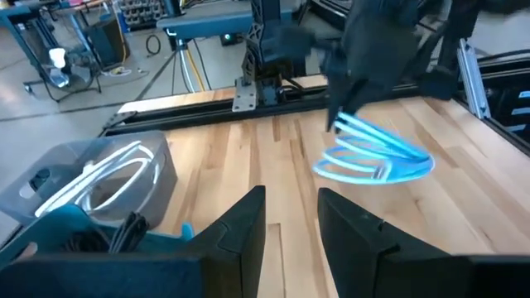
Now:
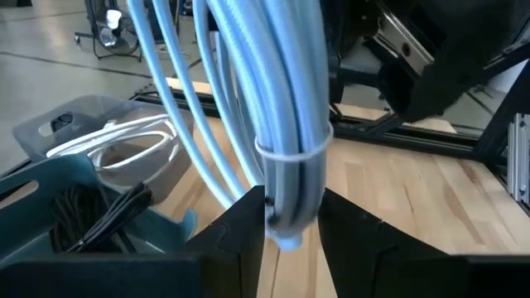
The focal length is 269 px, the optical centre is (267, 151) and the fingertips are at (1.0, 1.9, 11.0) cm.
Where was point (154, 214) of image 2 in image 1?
[154, 236]
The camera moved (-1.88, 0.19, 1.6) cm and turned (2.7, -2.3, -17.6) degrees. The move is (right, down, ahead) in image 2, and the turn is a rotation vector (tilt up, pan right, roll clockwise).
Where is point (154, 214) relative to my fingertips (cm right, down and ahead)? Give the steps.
Same point in image 1: (154, 236)
Lens distortion: small
Corrected for the turn = (154, 236) rotated by (-2.7, 2.3, 17.6) degrees = (143, 212)
Shift in x = 143 − 154 = -11 px
Pixels from centre = 143 − 267 = -124 px
Depth = (focal length × move right − pixels from centre × move ahead) ÷ shift = (269 × (-1.88) − (-124) × 1.6) ÷ (-11) = (-505.72 − (-198.4)) ÷ (-11) = -307.32 ÷ (-11) = 27.9 cm
Right of the camera = (x − centre x) × depth ÷ focal length = (154 − 267) × 27.9 ÷ 269 = -11.7 cm
Down from the camera = (y − centre y) × depth ÷ focal length = (214 − 151) × 27.9 ÷ 269 = 6.5 cm
From the fingertips = (right, down, depth) − fingertips = (-11.7, 6.5, 27.9) − (1.0, 1.9, 11.0) = (-12.7, 4.6, 16.9) cm
Would the fingertips close on that exact spot? no
